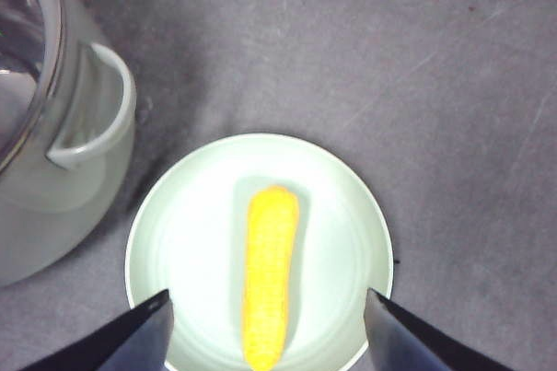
Q1. How far forward of the tool tip is the corn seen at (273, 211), along the tool axis?
A1. 6.7 inches

Q2. In the image from the wrist camera, what shift lines the gripper up on the lid seen at (14, 34)?
A2. Left: 7.9 inches, then up: 3.6 inches

Q3. remaining fingertip advance to the lid seen at (14, 34)?
A3. 9.6 inches

